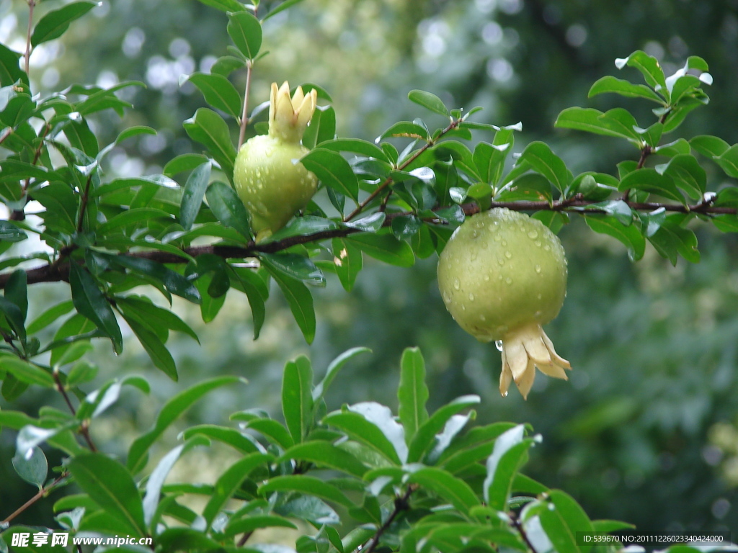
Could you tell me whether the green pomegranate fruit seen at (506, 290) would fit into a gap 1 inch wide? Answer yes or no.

No

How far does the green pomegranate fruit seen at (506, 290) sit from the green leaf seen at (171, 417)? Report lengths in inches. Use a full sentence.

A straight line from the green leaf seen at (171, 417) to the green pomegranate fruit seen at (506, 290) would be 6.9 inches long.

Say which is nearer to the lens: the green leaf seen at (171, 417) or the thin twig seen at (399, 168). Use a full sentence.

Between the green leaf seen at (171, 417) and the thin twig seen at (399, 168), the one that comes first in depth is the green leaf.

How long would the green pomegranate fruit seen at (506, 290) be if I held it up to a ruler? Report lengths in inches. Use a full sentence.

The real-world length of the green pomegranate fruit seen at (506, 290) comes to approximately 3.5 inches.

